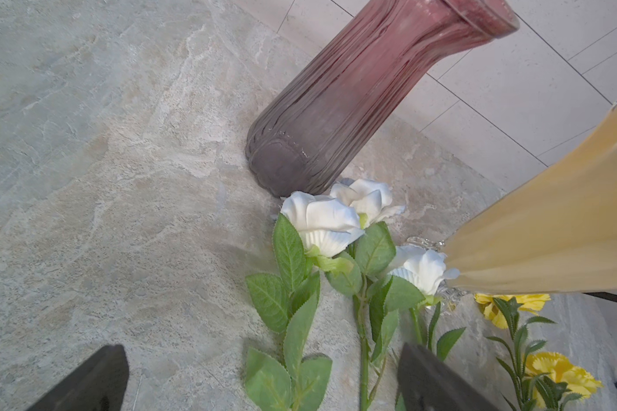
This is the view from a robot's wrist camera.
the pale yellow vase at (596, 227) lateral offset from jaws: right: 23.4cm
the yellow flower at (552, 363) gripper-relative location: right: 32.6cm; down: 23.1cm; forward: 14.9cm
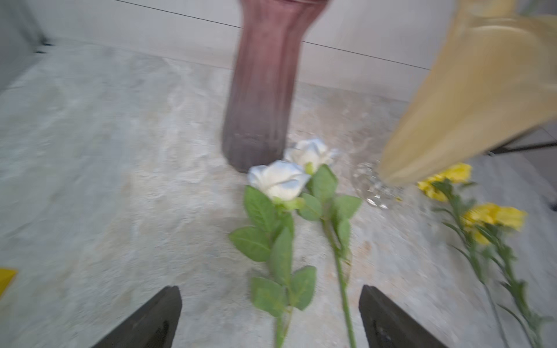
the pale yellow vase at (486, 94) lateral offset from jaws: right: 18.1cm
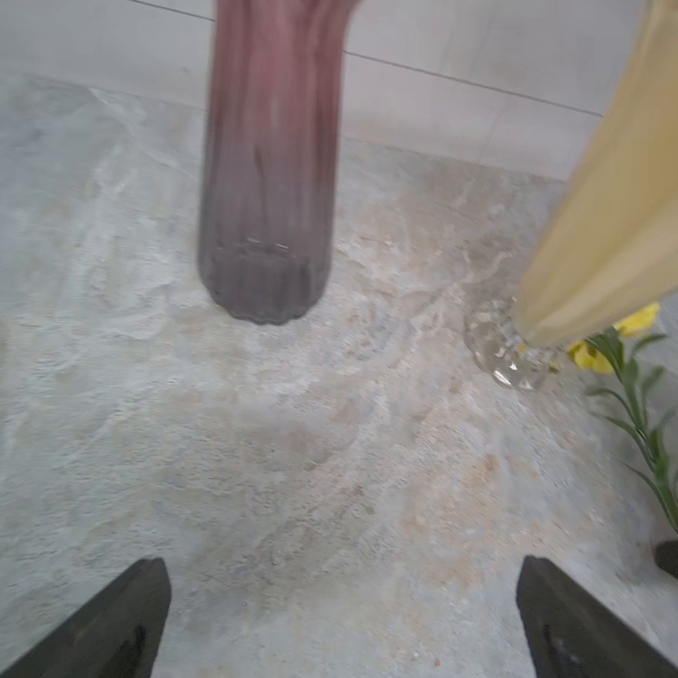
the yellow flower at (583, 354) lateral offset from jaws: right: 21.5cm
